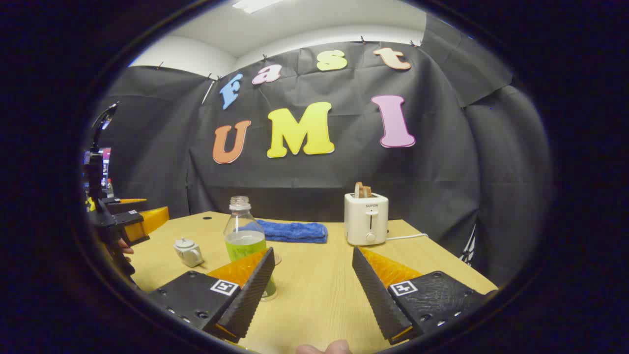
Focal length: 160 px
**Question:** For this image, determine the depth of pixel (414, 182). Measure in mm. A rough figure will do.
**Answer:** The depth is 590 millimeters.

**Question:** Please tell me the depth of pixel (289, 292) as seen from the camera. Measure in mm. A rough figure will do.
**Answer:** Approximately 226 millimeters.

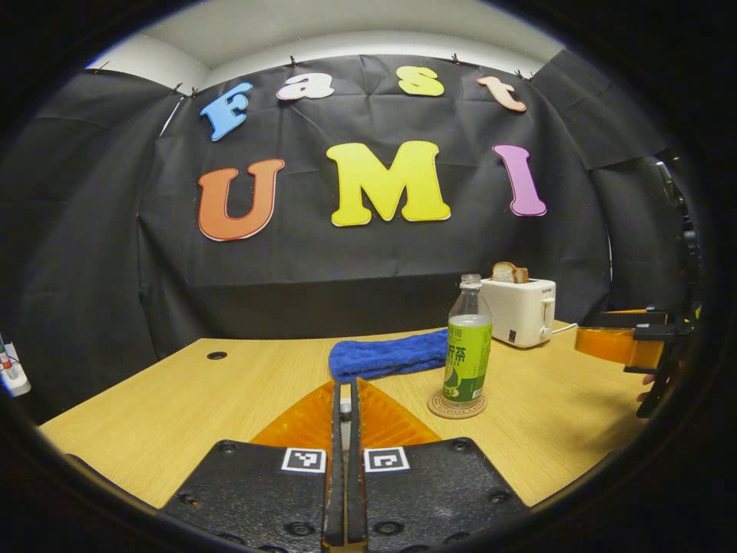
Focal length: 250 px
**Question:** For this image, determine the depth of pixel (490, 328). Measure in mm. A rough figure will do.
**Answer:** The depth is 264 millimeters.

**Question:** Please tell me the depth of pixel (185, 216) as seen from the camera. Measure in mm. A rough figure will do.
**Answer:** Approximately 626 millimeters.

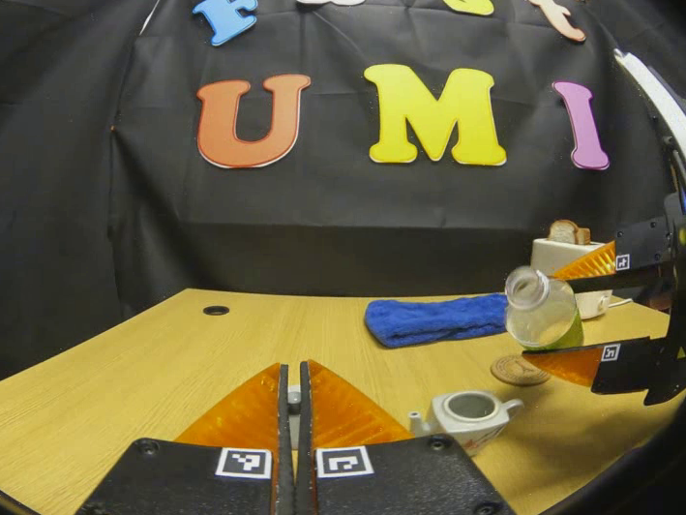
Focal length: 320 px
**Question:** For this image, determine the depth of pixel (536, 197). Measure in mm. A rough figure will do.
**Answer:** The depth is 649 millimeters.

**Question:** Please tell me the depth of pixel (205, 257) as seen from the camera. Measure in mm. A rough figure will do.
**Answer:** Approximately 705 millimeters.

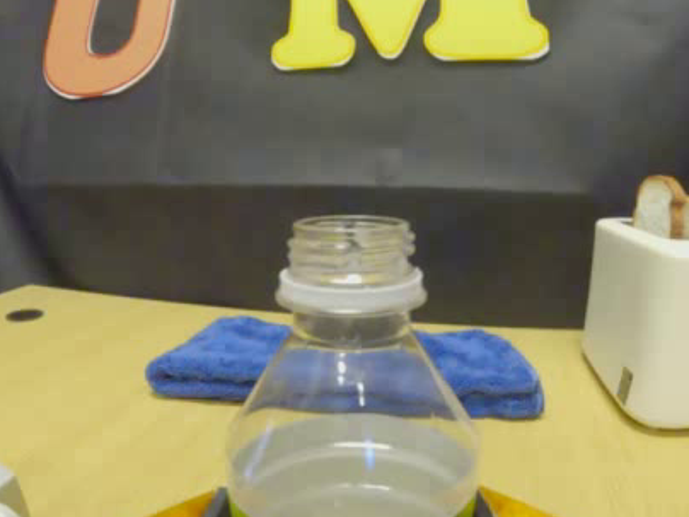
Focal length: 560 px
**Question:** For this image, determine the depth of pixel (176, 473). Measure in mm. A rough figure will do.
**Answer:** The depth is 332 millimeters.

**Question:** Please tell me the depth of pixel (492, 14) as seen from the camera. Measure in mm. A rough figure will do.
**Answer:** Approximately 579 millimeters.

